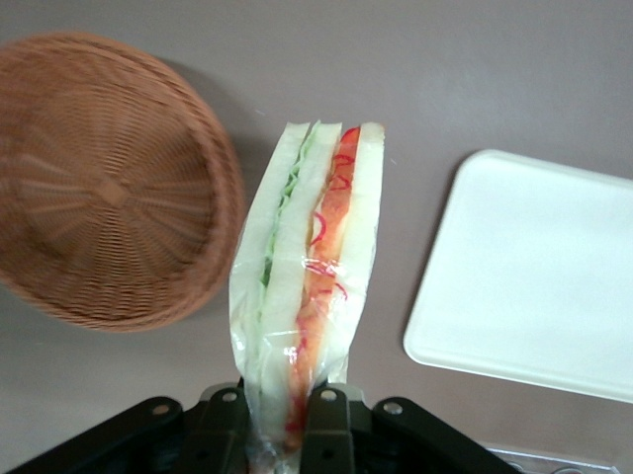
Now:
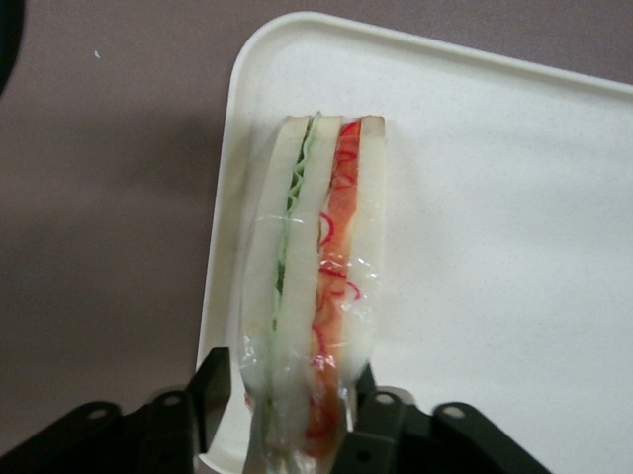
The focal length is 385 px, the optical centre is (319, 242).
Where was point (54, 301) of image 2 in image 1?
hidden
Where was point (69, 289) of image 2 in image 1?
hidden
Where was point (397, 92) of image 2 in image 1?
[524, 179]
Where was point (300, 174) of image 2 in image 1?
moved
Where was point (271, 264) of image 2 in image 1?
moved
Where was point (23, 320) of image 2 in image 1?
hidden
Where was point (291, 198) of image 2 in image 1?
moved
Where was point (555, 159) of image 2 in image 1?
[592, 207]
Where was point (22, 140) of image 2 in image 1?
hidden
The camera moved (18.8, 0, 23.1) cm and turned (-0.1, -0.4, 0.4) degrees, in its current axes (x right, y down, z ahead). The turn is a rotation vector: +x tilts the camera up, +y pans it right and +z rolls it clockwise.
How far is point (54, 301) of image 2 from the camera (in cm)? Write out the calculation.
In image 1: hidden, so can't triangulate
Estimated depth ~ 21.9 cm
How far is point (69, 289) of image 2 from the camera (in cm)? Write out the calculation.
In image 1: hidden, so can't triangulate
Estimated depth ~ 21.7 cm
